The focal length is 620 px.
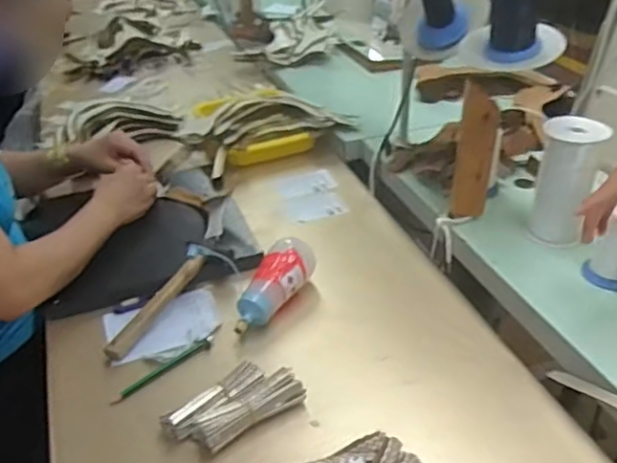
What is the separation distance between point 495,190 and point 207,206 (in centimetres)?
42.6

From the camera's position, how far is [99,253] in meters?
0.811

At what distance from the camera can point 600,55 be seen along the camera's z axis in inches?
36.44

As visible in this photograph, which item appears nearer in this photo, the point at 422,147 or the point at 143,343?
the point at 143,343

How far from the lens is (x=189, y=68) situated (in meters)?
1.472

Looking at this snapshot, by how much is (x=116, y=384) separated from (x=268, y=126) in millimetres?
580

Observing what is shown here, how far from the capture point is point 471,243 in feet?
2.697

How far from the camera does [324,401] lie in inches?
25.32

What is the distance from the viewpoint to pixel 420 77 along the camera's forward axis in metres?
1.202

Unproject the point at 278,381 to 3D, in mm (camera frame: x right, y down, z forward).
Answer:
(-31, 158, 631)

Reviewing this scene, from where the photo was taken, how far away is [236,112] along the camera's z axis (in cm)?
107.7

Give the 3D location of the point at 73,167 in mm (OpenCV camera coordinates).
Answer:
(-363, -93, 981)

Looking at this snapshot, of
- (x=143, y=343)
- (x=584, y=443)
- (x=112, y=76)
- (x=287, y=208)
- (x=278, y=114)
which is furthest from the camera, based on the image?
(x=112, y=76)

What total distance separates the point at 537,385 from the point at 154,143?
0.729 metres

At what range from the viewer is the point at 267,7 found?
1.664 m

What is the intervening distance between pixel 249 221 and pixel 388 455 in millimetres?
486

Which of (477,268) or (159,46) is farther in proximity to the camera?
(159,46)

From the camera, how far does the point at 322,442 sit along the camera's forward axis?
23.88 inches

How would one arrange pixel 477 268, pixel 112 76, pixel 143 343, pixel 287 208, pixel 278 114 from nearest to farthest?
pixel 143 343 → pixel 477 268 → pixel 287 208 → pixel 278 114 → pixel 112 76

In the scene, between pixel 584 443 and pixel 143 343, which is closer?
pixel 584 443

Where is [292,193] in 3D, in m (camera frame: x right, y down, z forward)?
(-0.025, -0.055, 0.991)

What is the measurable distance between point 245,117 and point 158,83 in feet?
1.216

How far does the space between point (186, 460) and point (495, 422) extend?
0.316m
